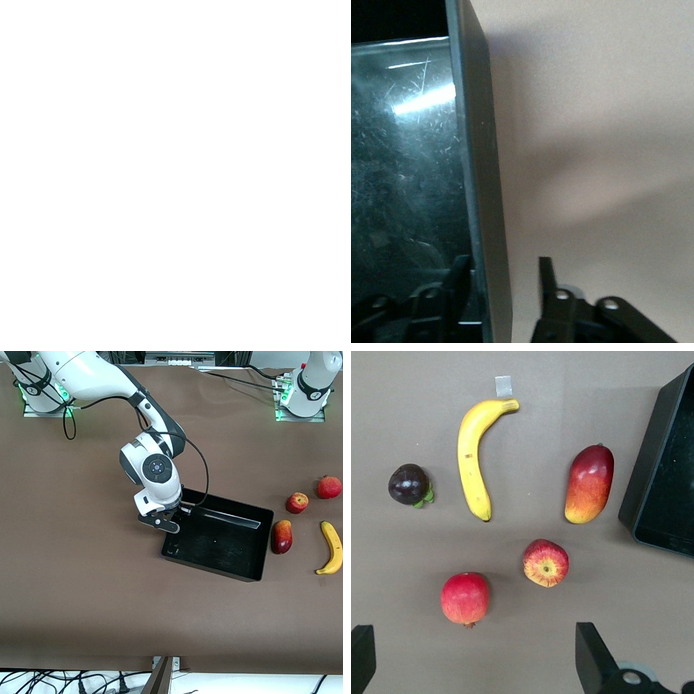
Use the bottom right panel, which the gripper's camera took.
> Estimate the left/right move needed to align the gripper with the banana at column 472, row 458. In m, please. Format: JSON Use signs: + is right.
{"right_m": -0.029}
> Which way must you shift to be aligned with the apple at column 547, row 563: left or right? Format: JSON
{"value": "right"}
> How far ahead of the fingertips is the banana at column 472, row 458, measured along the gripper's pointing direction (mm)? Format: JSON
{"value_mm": 347}
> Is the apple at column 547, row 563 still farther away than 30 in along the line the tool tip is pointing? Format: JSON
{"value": false}
